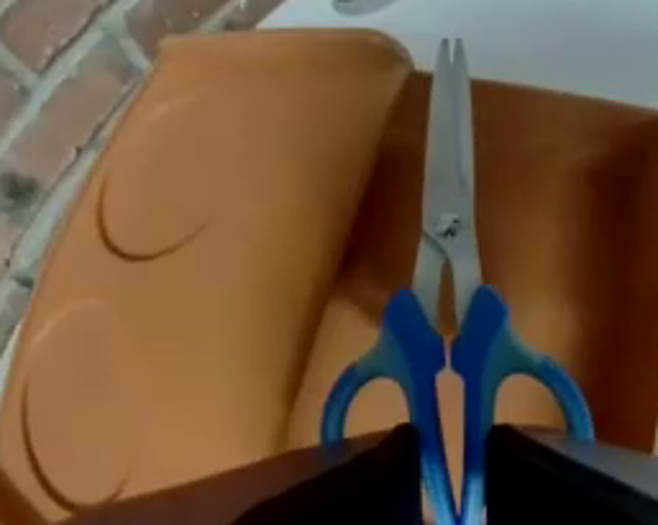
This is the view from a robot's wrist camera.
scissors pixel = column 446, row 257
the spot at column 362, row 72 depth from viewpoint (cm) = 15
the open orange container at column 590, row 226 depth value (cm) = 15
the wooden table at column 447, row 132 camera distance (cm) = Not in frame
